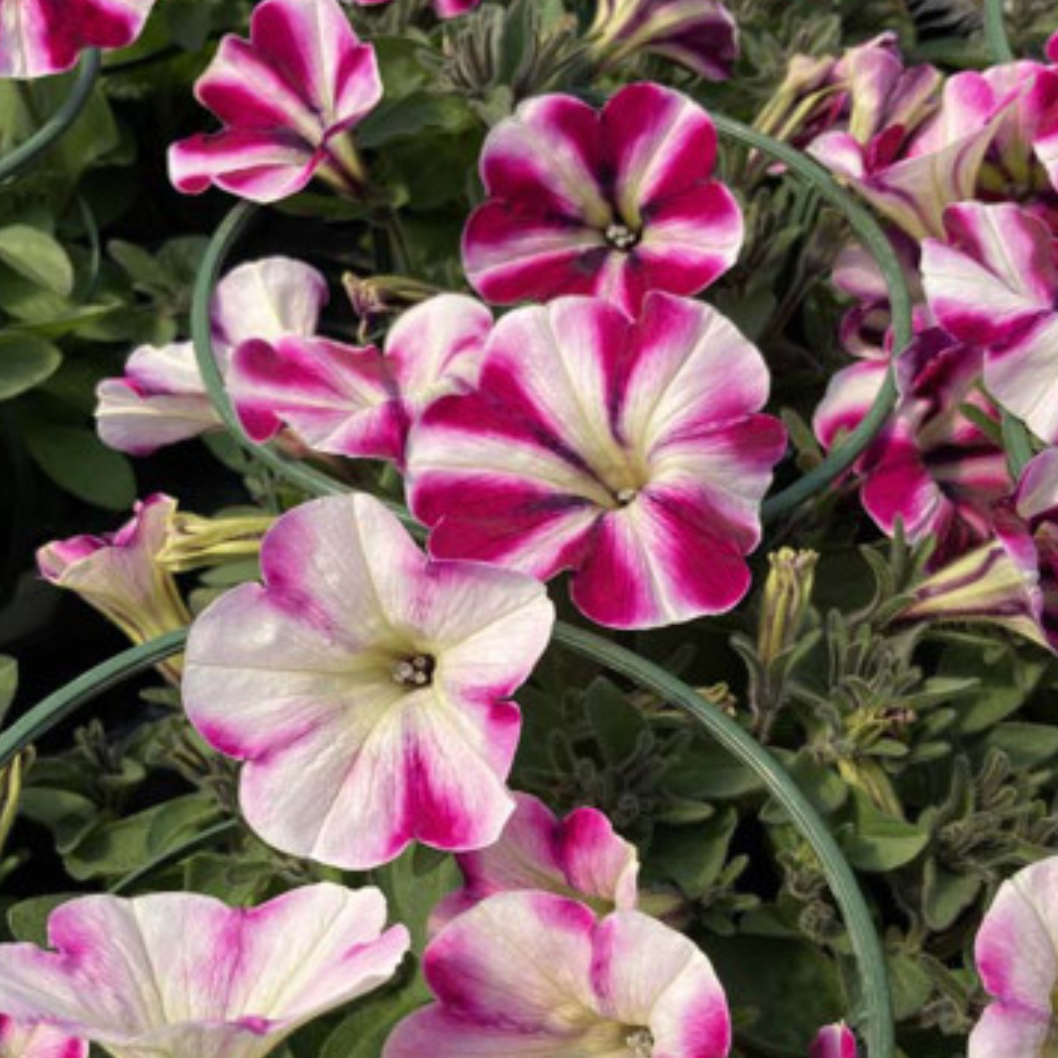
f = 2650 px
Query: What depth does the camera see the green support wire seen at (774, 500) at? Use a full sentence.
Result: The range from the camera to the green support wire seen at (774, 500) is 57 cm.
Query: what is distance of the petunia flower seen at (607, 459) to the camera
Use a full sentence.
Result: From where the picture was taken, the petunia flower seen at (607, 459) is about 55 cm away.
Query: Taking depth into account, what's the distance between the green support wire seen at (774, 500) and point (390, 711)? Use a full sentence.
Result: The real-world distance between the green support wire seen at (774, 500) and point (390, 711) is approximately 10 cm.
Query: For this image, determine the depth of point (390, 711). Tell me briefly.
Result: The distance from the camera to point (390, 711) is 52 cm.
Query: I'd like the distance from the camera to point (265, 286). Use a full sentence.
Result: In this image, the depth of point (265, 286) is roughly 64 cm.
